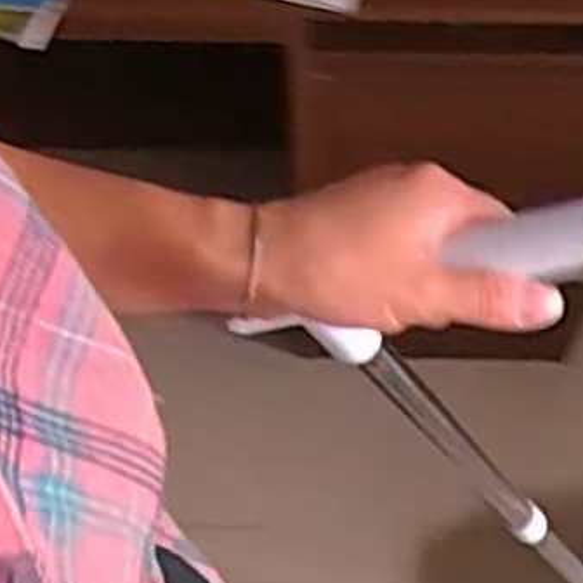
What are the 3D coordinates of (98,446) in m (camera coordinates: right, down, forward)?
(-0.049, 0.039, 0.303)

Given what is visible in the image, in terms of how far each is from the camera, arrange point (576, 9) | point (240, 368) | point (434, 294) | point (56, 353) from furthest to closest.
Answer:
point (240, 368) → point (576, 9) → point (434, 294) → point (56, 353)

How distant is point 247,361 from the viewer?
138.2 centimetres

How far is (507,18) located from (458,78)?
0.539 ft

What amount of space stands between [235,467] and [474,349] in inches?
13.07

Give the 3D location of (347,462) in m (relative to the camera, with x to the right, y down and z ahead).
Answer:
(0.065, 0.193, 1.328)

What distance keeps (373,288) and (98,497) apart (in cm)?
13.5

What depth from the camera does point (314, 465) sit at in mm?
1332

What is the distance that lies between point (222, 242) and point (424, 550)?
96.5 cm

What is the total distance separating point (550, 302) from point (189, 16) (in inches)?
19.00

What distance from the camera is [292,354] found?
1402 millimetres

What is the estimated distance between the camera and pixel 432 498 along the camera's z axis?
1309 mm

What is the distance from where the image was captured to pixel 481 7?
794mm

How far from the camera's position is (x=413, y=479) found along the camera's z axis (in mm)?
1317

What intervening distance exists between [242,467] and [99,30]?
0.635m

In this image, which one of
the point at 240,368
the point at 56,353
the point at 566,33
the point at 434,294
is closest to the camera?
the point at 56,353

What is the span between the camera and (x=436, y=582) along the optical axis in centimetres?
128.7

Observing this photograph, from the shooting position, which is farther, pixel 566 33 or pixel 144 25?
pixel 566 33

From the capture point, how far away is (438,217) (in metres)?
0.417

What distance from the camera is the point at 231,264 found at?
40.0 cm

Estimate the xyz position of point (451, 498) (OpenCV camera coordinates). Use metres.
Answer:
(0.181, 0.232, 1.306)

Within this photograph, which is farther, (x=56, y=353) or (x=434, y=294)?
(x=434, y=294)

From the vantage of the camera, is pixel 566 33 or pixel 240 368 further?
pixel 240 368
